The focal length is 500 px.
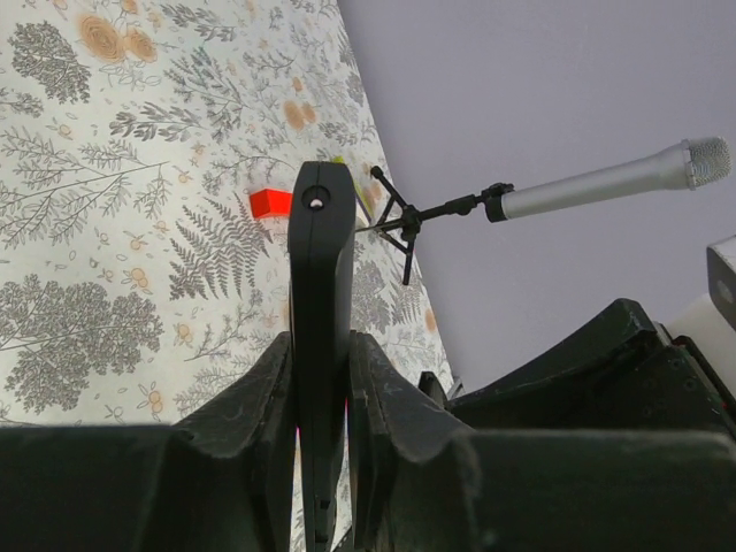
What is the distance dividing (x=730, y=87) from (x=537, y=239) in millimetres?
300

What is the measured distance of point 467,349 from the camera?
886mm

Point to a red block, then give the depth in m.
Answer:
(269, 202), 0.503 m

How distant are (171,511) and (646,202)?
31.60 inches

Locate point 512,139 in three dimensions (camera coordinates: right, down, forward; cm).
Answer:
(22.0, -20.9, 77.6)

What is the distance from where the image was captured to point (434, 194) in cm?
84.9

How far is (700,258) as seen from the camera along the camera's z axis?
0.71 metres

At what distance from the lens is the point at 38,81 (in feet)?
1.11

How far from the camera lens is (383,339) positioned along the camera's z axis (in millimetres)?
690

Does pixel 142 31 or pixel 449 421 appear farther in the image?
pixel 142 31

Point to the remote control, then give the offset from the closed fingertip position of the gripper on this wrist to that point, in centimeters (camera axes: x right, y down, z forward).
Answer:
[322,265], offset (0.3, -2.2, -5.0)

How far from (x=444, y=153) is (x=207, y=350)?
1.812 ft

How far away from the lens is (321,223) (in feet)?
0.33

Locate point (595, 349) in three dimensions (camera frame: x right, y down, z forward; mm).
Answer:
(105, 34, 235)

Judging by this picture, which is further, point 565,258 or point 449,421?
point 565,258

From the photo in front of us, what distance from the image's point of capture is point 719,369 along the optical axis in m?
0.21

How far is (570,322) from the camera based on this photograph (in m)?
0.80

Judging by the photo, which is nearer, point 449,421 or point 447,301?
point 449,421

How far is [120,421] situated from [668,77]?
2.488 ft
